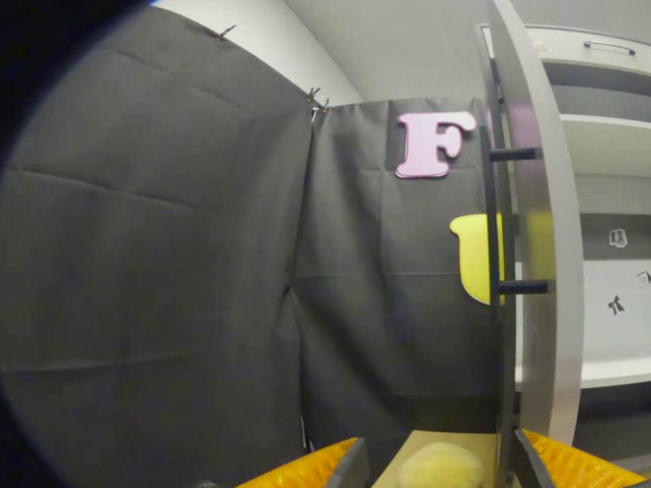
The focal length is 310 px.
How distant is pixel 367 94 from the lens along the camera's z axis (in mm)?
2920

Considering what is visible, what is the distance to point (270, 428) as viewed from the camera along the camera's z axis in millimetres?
757

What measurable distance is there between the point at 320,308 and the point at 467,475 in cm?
69.0

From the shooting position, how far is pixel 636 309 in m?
0.398

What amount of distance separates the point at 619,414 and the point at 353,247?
921 millimetres

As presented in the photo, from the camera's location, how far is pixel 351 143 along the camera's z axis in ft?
3.778

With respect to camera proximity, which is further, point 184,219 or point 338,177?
point 338,177

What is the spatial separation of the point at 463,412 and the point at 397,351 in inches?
12.12

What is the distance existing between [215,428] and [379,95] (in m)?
3.320

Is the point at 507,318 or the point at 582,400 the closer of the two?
the point at 507,318

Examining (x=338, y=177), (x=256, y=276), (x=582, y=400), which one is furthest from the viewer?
(x=338, y=177)

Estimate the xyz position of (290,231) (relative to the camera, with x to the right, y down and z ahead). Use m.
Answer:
(-0.122, -0.052, 1.062)

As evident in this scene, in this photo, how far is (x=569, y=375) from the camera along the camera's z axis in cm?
10.1

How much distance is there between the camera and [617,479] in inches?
1.38

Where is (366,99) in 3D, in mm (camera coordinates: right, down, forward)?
(295, -1771, 2988)

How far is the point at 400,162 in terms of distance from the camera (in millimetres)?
1042

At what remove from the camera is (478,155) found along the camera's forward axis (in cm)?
93.5

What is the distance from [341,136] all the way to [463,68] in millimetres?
2020

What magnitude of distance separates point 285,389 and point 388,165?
2.989 ft

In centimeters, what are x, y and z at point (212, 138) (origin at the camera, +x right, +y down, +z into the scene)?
(-36.3, -35.5, 83.8)

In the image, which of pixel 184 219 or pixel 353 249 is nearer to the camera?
pixel 184 219

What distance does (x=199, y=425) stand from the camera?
60.8 cm

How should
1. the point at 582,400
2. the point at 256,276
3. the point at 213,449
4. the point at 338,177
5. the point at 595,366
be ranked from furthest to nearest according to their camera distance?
the point at 338,177
the point at 256,276
the point at 213,449
the point at 582,400
the point at 595,366
